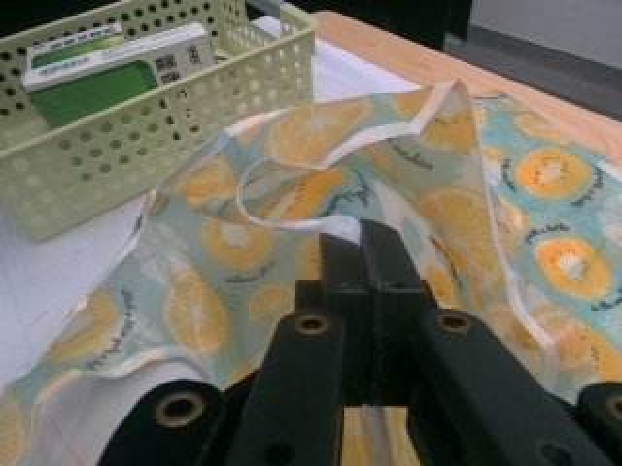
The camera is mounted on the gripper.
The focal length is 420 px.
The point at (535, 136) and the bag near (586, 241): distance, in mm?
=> 102 millimeters
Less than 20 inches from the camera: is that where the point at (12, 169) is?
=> yes
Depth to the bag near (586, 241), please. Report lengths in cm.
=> 27.1 centimeters
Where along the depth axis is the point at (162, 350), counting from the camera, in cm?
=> 23.5 centimeters
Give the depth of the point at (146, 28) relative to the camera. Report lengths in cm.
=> 46.9 centimeters
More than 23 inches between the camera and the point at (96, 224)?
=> no
